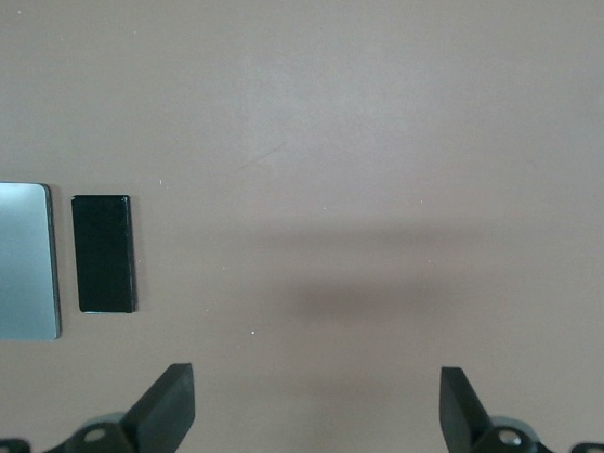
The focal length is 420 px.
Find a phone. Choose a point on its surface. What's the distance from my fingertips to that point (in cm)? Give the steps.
Where the fingertips would meet: pixel (321, 376), depth ≈ 16.4 cm
Phone: pixel (102, 221), depth ≈ 54.2 cm
Ahead = object depth - fingertip depth = 54.2 - 16.4 = 37.8 cm
Right of the fingertips ≈ -31.1 cm
Down from the fingertips ≈ -6.3 cm
Total distance = √(ahead² + right² + down²) = √(37.8² + (-31.1)² + (-6.3)²) = 49.4 cm
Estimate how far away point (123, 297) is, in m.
0.556
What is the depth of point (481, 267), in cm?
56.4
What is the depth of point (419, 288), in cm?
56.7
